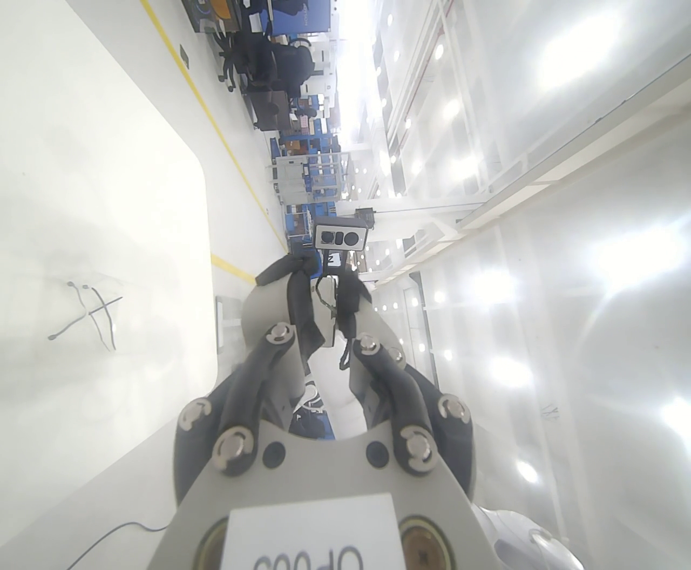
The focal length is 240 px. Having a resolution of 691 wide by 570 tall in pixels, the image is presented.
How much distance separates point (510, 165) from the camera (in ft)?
12.954

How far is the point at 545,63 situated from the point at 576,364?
4247 mm

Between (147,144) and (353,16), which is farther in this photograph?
(353,16)

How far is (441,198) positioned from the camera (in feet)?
17.891

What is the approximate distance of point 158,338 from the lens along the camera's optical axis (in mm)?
415

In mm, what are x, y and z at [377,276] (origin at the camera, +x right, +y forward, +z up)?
(1419, 7528, 225)

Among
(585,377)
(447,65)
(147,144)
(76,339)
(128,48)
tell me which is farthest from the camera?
(447,65)

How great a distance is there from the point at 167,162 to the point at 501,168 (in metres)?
5.238

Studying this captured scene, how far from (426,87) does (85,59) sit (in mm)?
7181

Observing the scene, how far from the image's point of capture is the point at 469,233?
5.197 m

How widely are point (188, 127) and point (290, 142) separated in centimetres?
434.0

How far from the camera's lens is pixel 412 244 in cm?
674.5

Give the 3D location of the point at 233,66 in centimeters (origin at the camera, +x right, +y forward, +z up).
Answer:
(-122.1, 297.7, 268.1)

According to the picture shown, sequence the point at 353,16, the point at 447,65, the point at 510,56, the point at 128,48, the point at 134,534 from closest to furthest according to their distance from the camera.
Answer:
the point at 134,534 < the point at 128,48 < the point at 510,56 < the point at 353,16 < the point at 447,65

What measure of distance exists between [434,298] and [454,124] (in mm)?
3898

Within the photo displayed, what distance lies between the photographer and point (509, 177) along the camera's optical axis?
4.044 m

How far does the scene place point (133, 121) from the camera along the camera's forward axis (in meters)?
0.403

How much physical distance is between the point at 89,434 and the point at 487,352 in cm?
568.5

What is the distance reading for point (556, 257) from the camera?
11.862 ft

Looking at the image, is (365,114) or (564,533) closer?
(564,533)

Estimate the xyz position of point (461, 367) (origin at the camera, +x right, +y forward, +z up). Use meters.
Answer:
(2.848, 5.323, -1.856)

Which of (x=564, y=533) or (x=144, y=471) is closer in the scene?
(x=144, y=471)

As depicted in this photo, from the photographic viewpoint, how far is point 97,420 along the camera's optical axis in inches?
11.57
